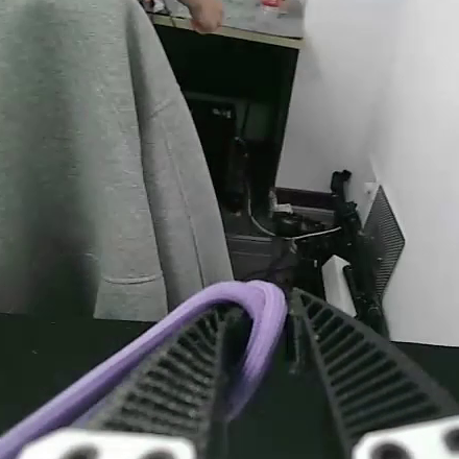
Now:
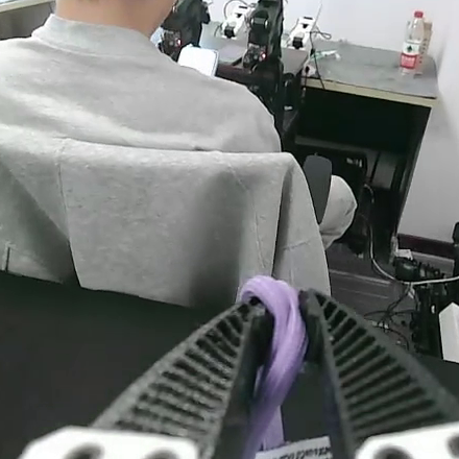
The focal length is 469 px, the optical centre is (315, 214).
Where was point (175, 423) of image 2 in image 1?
on the gripper
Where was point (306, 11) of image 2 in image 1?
out of view
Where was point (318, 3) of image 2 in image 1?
out of view
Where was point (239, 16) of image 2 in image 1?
out of view
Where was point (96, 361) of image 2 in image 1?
out of view
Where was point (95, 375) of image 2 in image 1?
out of view
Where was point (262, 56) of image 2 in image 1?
out of view
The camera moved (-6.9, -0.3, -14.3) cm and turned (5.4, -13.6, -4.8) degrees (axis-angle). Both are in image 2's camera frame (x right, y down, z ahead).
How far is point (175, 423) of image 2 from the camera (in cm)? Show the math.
Match in image 1: it moves with the camera, so can't triangulate
Depth by eye ≈ 8.3 cm
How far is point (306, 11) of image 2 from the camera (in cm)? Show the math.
Match in image 1: out of view, so can't triangulate
Depth by eye ≈ 206.6 cm
